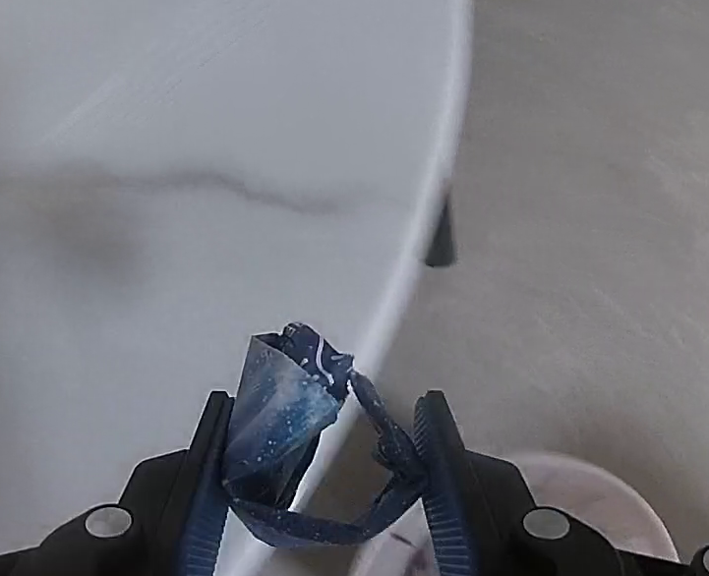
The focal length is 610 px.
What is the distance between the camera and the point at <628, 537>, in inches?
19.0

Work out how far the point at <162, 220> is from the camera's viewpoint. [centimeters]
26.0

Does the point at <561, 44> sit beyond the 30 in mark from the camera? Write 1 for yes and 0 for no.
1

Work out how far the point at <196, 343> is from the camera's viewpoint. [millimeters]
235

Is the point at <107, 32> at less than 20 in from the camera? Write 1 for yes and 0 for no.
1

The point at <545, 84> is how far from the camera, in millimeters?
1221

